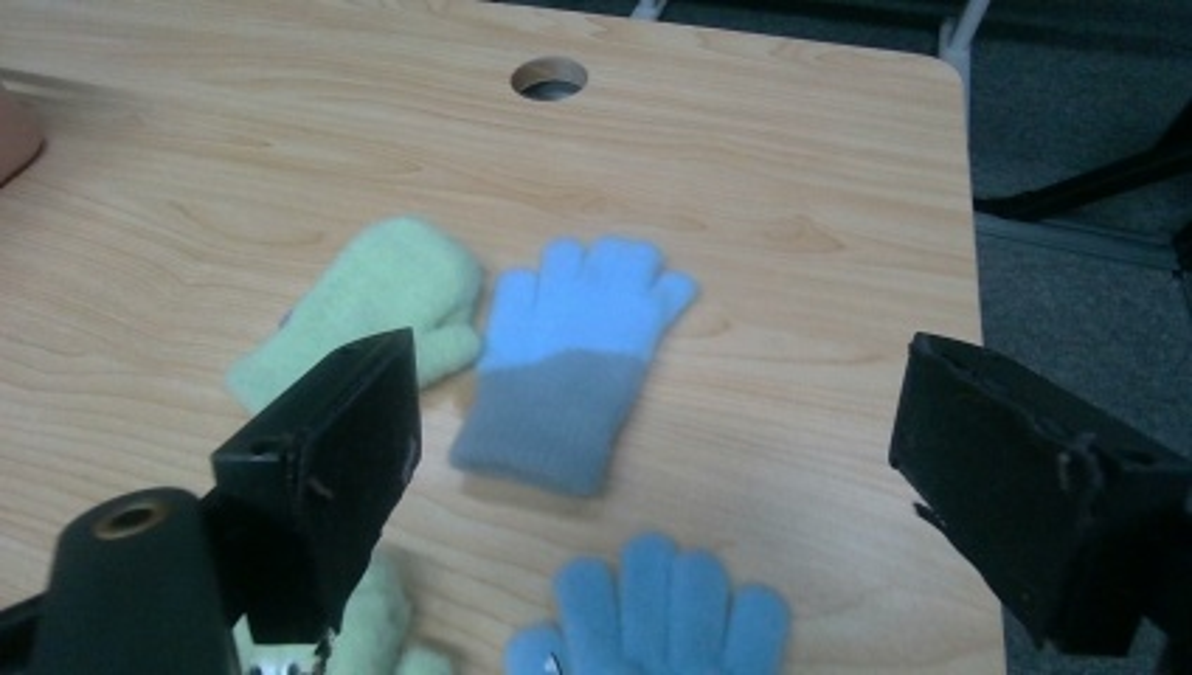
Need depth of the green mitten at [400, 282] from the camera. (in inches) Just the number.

10.3

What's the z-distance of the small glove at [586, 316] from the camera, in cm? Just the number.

26.2

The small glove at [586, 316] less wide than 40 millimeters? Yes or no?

No

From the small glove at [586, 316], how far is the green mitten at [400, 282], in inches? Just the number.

3.2

